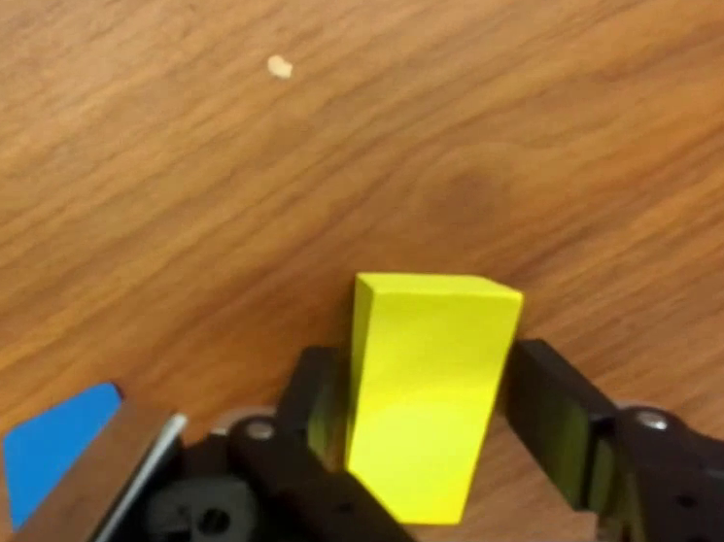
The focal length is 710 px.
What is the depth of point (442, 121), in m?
0.16
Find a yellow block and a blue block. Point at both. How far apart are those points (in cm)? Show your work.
Yellow block: pixel (430, 406), depth ≈ 14.6 cm
Blue block: pixel (55, 444), depth ≈ 15.3 cm
Gap across the image ≈ 8.0 cm
Depth gap = 15.3 - 14.6 = 0.7 cm
Total distance = √(gap across the image² + depth gap²) = √(8.0² + 0.7²) = 8.0 cm
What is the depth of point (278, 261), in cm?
15.9
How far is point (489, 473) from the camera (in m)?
0.17
